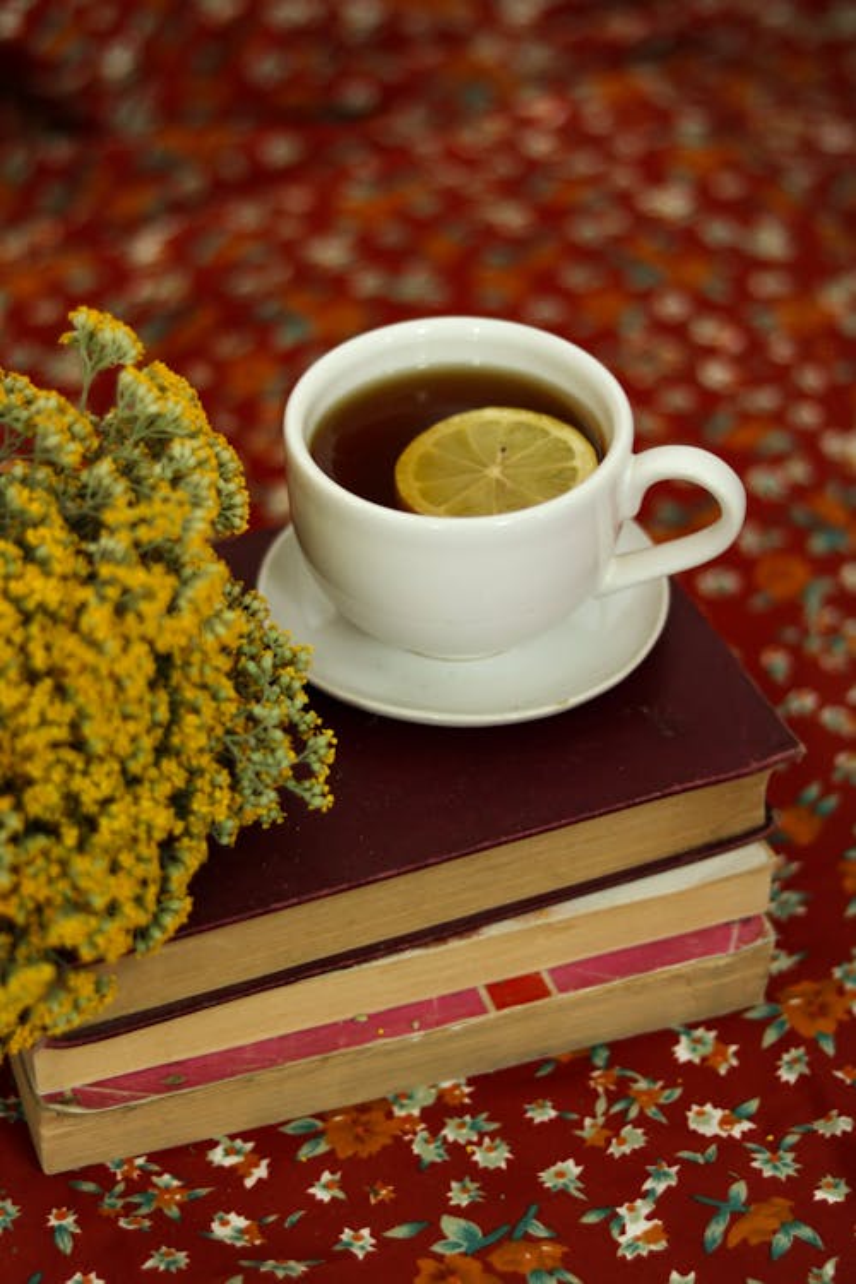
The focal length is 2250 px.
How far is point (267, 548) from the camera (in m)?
0.674
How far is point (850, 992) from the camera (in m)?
0.668
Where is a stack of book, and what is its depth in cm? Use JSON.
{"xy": [444, 911], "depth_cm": 59.8}
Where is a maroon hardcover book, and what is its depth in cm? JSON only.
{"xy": [471, 819], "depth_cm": 58.7}
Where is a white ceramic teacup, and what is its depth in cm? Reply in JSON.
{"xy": [500, 550], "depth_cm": 57.2}
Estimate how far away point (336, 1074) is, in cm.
62.7
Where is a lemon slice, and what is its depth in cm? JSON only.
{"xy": [492, 463], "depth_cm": 60.6}
